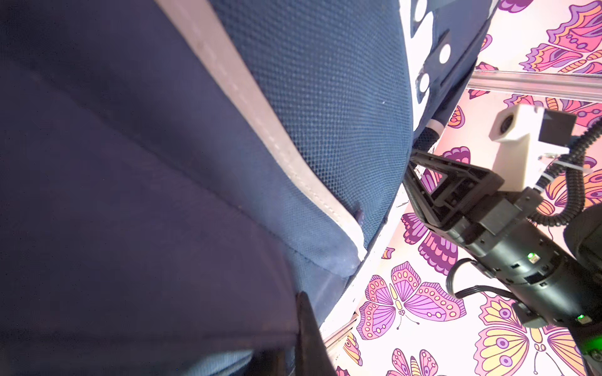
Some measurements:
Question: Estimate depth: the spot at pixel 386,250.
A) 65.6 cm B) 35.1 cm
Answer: A

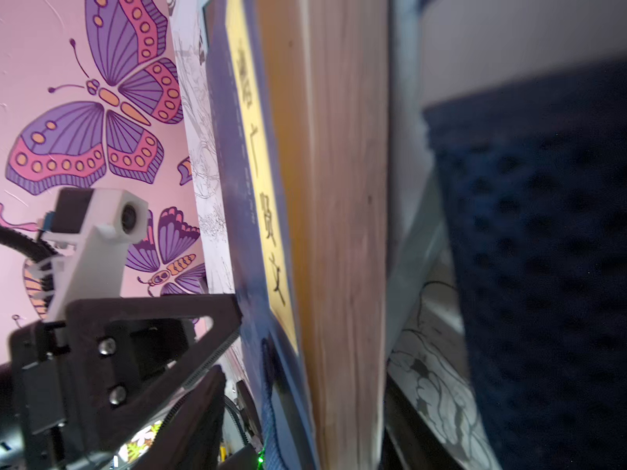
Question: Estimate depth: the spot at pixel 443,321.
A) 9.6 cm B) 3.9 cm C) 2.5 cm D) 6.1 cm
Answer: A

